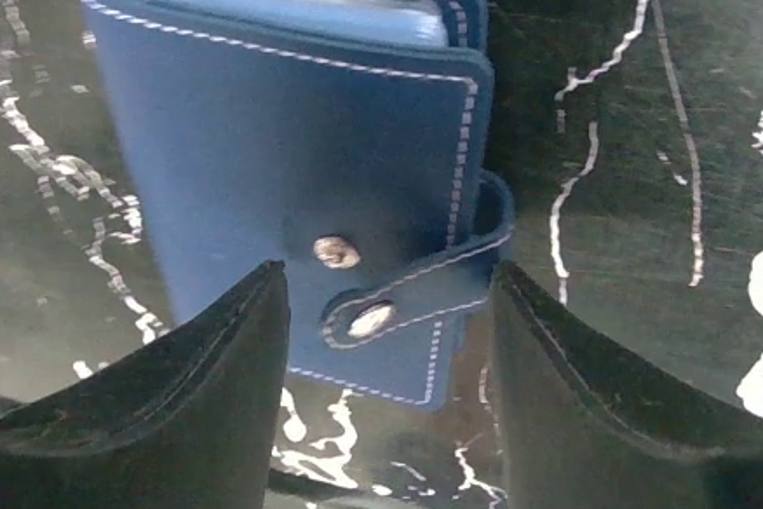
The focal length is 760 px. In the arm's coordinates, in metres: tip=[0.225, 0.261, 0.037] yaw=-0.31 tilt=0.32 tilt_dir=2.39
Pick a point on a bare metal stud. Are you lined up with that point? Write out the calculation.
Bare metal stud: pixel (335, 253)
Spot straight below the gripper: (385, 275)
Error right in the image ≈ -0.011 m
Error up in the image ≈ 0.003 m
Image right, in the arm's axes = (cos(yaw), sin(yaw)) = (cos(-0.31), sin(-0.31)) = (0.952, -0.305)
Image up, in the arm's axes = (-sin(yaw), cos(yaw)) = (0.305, 0.952)
Move = error right × image right + error up × image up = -0.011 × (0.952, -0.305) + 0.003 × (0.305, 0.952) = (-0.010, 0.006) m
New position = tip + move = (0.225, 0.261) + (-0.010, 0.006) = (0.215, 0.267) m
Length of the move = √((-0.010)² + 0.006²) = 0.012 m
Lined up (within 0.02 m)? 0.012 < 0.02, so yes
